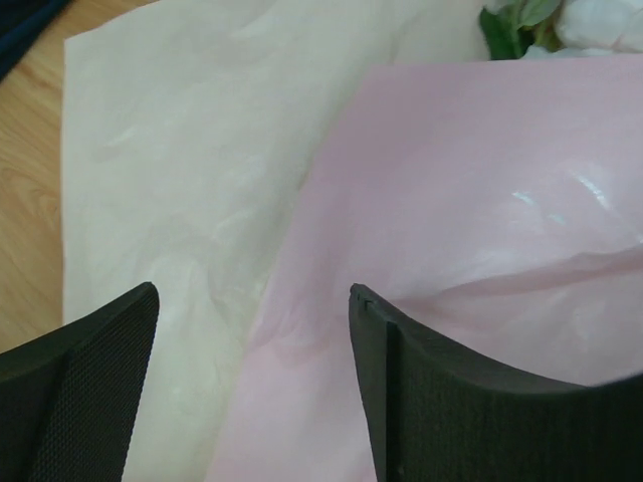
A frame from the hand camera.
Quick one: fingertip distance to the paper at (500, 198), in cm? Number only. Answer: 11.6
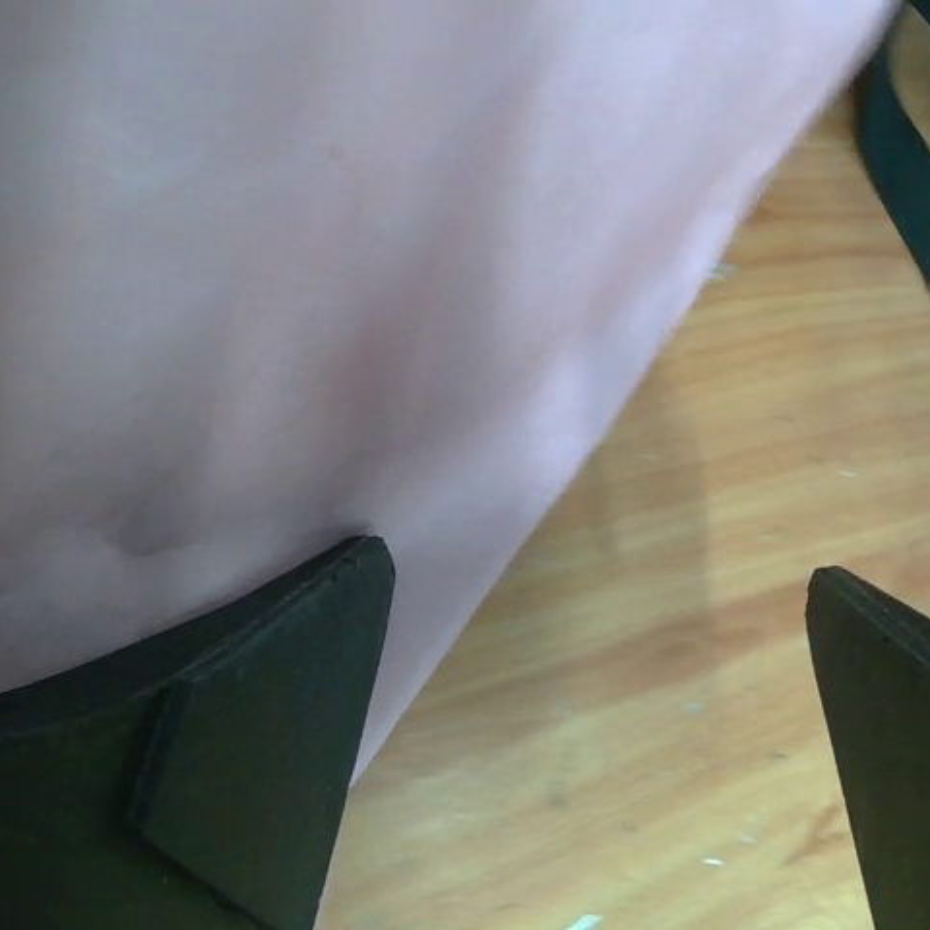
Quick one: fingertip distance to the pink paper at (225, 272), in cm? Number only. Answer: 7.8
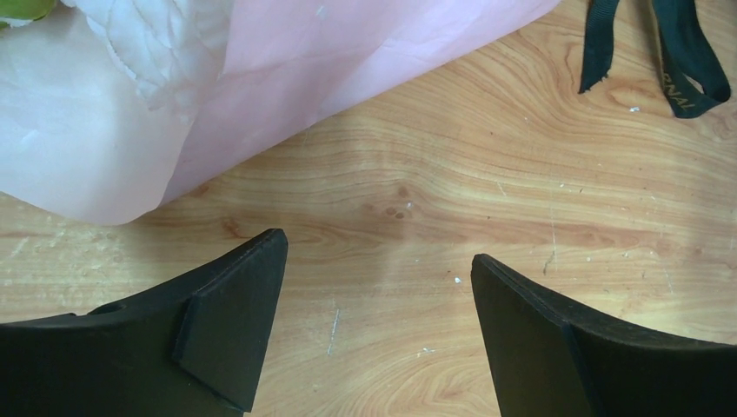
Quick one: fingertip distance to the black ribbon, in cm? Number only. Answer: 25.1
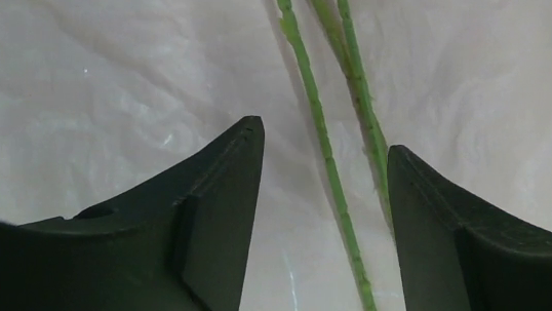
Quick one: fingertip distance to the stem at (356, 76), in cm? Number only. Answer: 6.1
